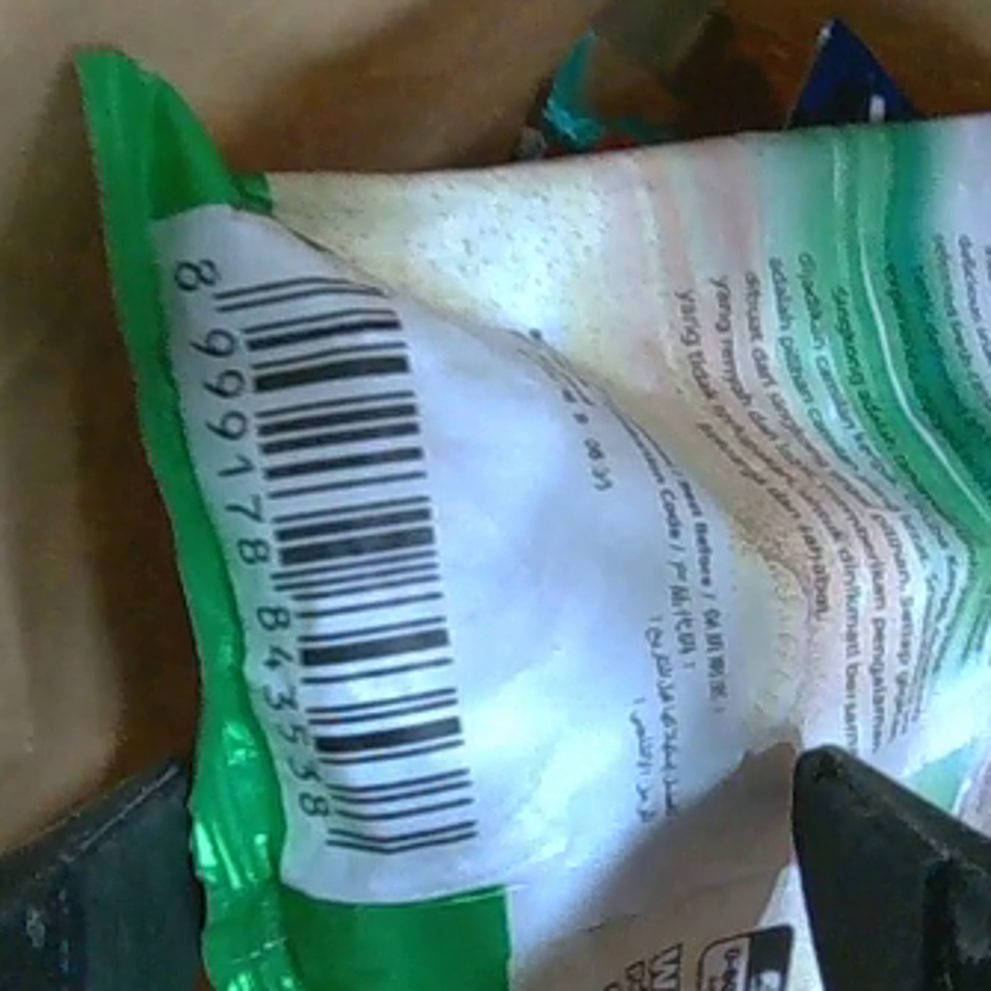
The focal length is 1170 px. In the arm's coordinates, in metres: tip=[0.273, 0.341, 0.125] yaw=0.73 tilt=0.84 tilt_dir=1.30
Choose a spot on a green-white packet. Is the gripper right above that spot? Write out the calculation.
Green-white packet: at (601, 483)
Where the gripper would land: (504, 769)
Error right in the image ≈ 0.011 m
Error up in the image ≈ 0.037 m
Image right, in the arm's axes = (cos(yaw), sin(yaw)) = (cos(0.73), sin(0.73)) = (0.745, 0.667)
Image up, in the arm's axes = (-sin(yaw), cos(yaw)) = (-0.667, 0.745)
Move = error right × image right + error up × image up = 0.011 × (0.745, 0.667) + 0.037 × (-0.667, 0.745) = (-0.016, 0.035) m
Target = tip + move = (0.273, 0.341) + (-0.016, 0.035) = (0.257, 0.376) m
Length of the move = √((-0.016)² + 0.035²) = 0.038 m
Lined up (within 0.02 m)? 0.038 ≥ 0.02, so no
